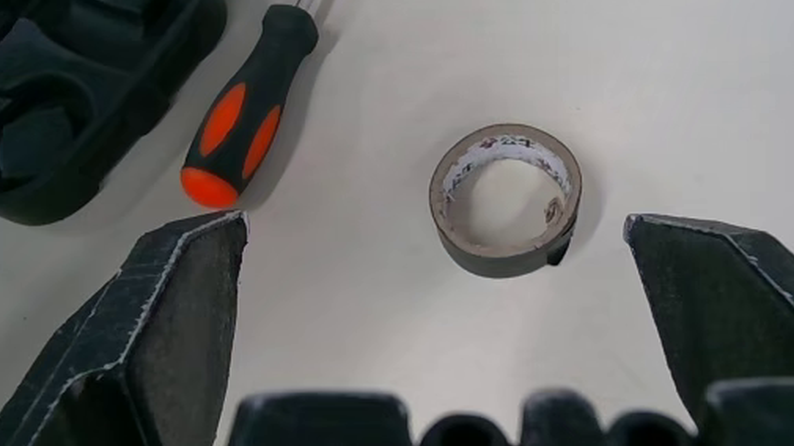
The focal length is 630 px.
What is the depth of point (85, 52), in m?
0.26
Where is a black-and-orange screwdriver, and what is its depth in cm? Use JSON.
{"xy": [236, 134], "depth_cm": 23.0}
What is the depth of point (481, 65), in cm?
24.0
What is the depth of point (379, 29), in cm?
25.5
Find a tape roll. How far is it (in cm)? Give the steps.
Pixel: (497, 142)
Endpoints: (430, 201), (579, 201)
Apparent size = 579 − 430 = 149 px
True size ≈ 4.8 cm
Depth = focal length × true size ÷ apparent size = 630 × 4.8 ÷ 149 = 20.3 cm
